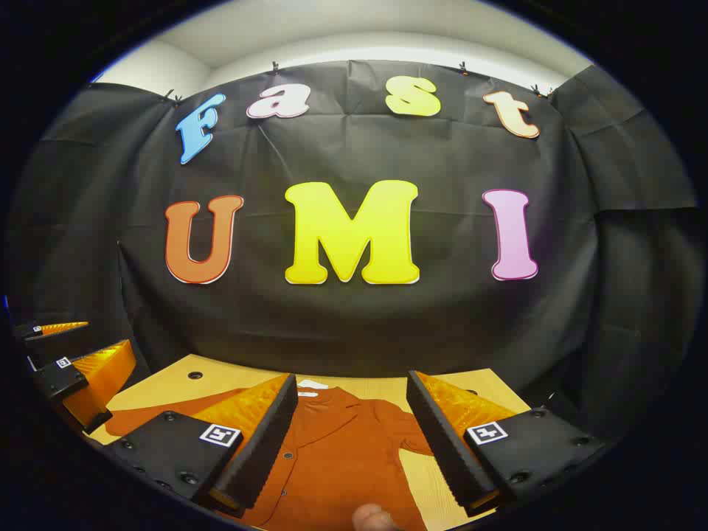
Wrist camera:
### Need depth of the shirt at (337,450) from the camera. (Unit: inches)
12.7 inches from the camera.

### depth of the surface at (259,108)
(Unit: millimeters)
It's about 634 millimeters away.

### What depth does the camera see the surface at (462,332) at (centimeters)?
It's roughly 63.3 centimeters from the lens.

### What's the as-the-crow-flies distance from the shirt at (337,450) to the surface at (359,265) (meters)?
0.511 meters or so.

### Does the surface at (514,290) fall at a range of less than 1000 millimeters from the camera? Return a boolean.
true

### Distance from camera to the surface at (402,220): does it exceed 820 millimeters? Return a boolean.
false

